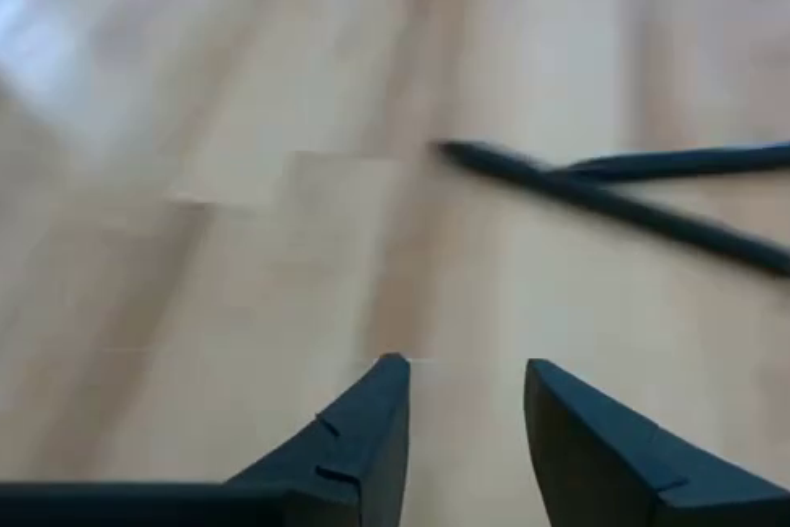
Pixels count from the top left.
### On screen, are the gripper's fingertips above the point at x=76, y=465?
Yes

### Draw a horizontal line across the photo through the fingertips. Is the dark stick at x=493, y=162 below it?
No

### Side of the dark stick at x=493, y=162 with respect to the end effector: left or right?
Right

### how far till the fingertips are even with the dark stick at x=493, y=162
11.7 cm

